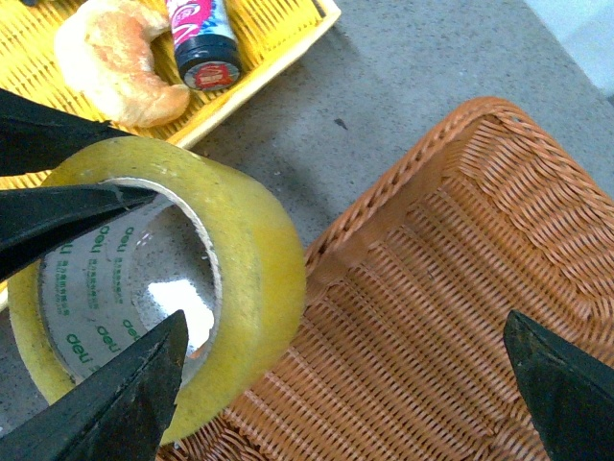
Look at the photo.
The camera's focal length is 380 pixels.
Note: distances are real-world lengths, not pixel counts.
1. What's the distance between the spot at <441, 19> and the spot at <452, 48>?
1 inch
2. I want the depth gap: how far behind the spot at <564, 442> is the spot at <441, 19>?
10 inches
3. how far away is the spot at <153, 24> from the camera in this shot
11 inches
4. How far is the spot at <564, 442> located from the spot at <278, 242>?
4 inches
